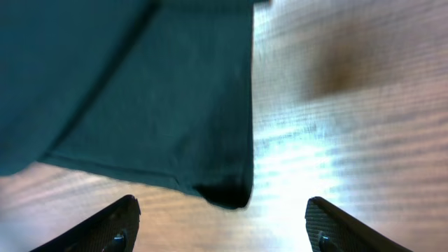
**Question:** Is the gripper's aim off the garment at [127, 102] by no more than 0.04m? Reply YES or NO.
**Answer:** NO.

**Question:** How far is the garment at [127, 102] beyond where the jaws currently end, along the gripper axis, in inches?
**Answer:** That'd be 3.2in.

